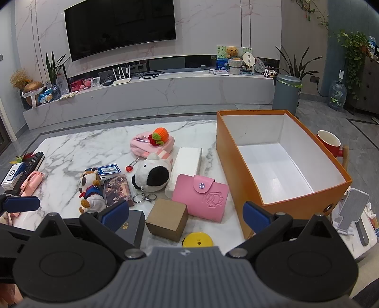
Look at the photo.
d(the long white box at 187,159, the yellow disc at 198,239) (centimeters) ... 20.3
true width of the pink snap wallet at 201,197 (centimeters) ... 9.9
